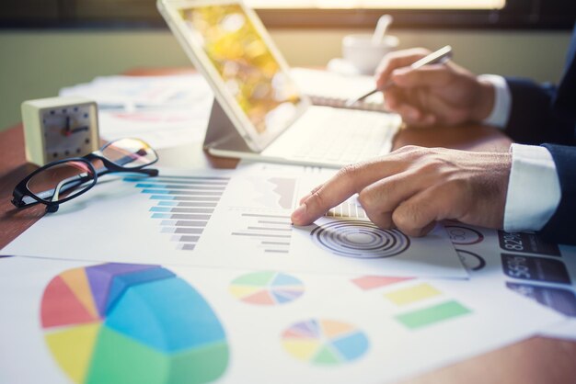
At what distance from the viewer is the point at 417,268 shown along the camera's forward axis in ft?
1.64

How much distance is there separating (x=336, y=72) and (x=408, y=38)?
0.43 metres

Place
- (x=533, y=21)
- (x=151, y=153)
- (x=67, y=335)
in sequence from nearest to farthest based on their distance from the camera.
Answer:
(x=67, y=335)
(x=151, y=153)
(x=533, y=21)

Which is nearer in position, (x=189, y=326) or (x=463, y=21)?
(x=189, y=326)

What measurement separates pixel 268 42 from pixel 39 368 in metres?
0.81

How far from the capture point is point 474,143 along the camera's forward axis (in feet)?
2.96

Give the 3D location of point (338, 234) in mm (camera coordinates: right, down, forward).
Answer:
(52, 45, 572)

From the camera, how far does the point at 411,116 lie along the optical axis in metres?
1.01

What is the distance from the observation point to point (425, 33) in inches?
69.3

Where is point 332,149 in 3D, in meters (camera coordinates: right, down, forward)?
(0.07, -0.07, 0.85)

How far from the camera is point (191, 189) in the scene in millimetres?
696

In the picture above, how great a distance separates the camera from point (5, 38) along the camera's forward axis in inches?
72.7

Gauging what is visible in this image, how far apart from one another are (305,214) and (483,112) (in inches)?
25.1

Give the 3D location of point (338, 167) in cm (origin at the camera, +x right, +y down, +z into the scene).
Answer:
(7, -3, 78)

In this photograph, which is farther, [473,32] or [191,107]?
[473,32]

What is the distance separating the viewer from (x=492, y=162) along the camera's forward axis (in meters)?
0.60

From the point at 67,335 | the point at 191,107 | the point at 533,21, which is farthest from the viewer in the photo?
the point at 533,21

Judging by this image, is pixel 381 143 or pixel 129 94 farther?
pixel 129 94

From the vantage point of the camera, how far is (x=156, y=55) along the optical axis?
1845mm

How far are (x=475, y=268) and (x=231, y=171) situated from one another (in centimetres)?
38

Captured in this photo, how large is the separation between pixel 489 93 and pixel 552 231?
613 mm

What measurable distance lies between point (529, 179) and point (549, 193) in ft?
0.08

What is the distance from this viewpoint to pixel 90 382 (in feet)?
1.15
